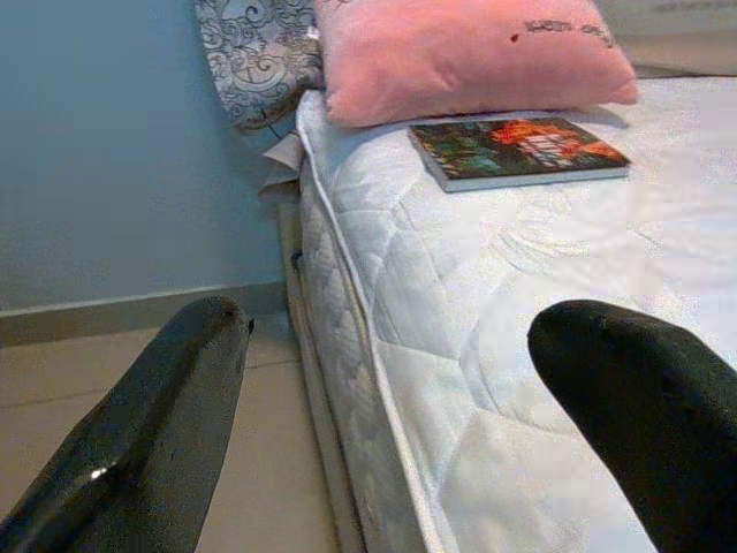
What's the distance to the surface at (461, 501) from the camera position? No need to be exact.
23 centimeters
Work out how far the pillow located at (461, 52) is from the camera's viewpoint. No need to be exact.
55 centimeters
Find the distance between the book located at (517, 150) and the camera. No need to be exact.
50 centimeters
